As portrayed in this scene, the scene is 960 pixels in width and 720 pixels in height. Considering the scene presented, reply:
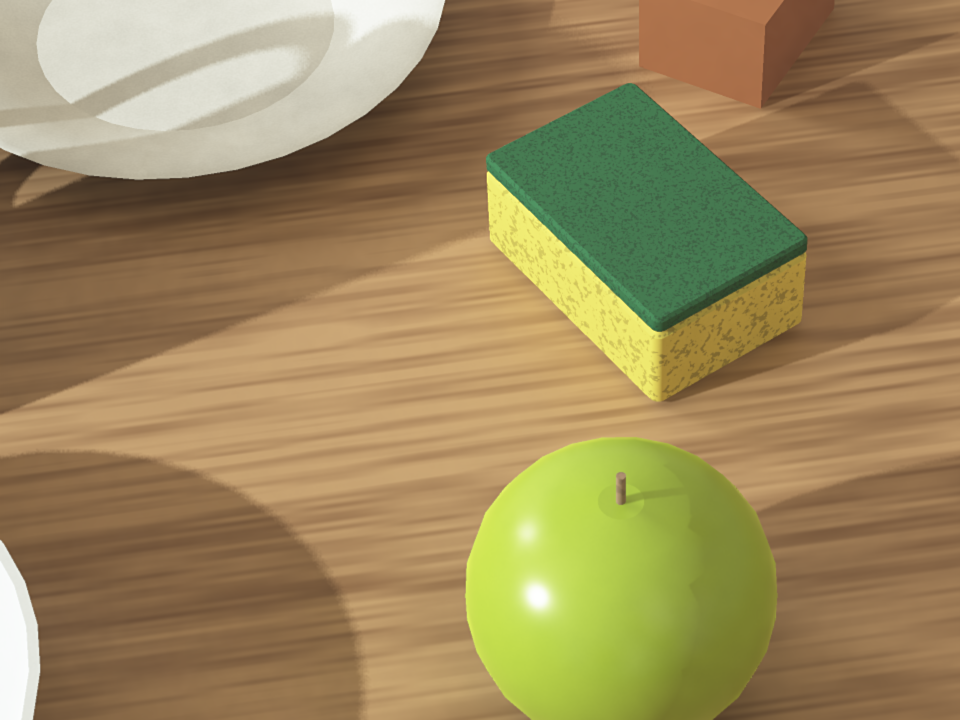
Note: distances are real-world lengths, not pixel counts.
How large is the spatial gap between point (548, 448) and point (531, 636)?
123 millimetres

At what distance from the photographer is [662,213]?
782 millimetres

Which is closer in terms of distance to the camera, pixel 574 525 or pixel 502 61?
pixel 574 525

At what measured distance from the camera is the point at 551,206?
78.6cm

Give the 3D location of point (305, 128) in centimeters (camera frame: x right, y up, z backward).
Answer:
(-5.7, 7.5, -84.5)

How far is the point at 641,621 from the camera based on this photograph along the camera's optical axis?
25.53 inches

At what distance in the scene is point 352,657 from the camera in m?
0.724

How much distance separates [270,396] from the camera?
0.790 meters

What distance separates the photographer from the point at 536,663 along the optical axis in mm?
658

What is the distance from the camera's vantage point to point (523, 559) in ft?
2.164

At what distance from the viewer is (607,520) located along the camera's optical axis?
0.657 m

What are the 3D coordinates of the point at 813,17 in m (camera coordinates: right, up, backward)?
(0.113, 0.116, -0.882)

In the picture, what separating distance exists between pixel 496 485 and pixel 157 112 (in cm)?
19.6

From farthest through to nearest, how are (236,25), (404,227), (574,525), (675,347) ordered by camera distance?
(236,25), (404,227), (675,347), (574,525)

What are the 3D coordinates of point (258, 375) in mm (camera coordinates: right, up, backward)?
(-68, -5, -796)

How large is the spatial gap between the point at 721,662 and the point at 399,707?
0.100 m

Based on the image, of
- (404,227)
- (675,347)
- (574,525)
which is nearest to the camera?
(574,525)

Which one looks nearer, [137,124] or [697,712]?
[697,712]

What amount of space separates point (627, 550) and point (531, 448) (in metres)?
0.124

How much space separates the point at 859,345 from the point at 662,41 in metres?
0.138

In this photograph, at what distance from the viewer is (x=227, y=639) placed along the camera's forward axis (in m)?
0.730

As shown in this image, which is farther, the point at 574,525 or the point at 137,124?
the point at 137,124

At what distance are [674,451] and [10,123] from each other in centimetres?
28.6
